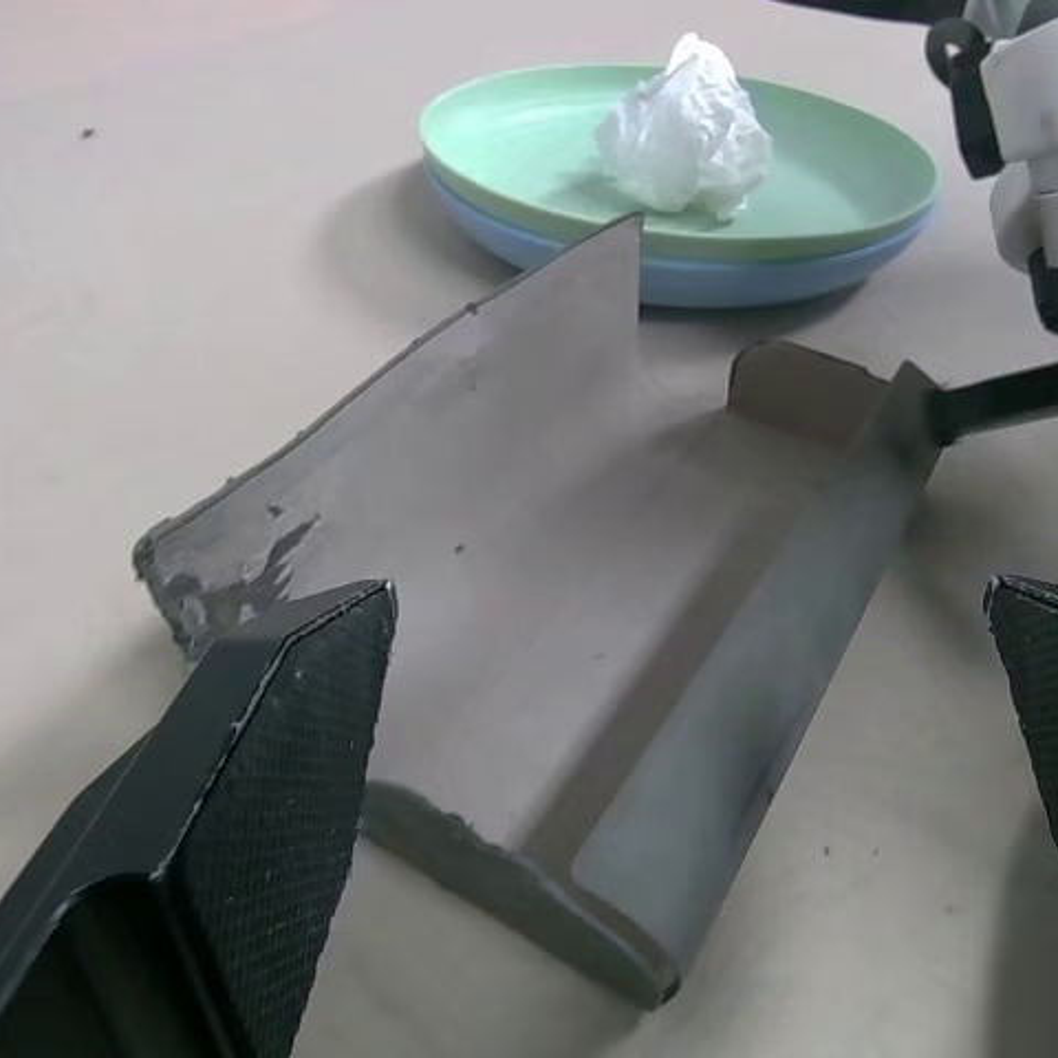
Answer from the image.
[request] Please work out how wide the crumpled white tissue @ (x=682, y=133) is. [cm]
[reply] About 5.5 cm
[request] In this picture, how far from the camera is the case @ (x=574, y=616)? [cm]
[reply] About 18.9 cm
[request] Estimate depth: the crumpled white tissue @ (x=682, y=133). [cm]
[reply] About 29.5 cm
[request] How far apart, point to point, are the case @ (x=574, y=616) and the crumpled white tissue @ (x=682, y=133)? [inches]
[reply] About 7.5 in
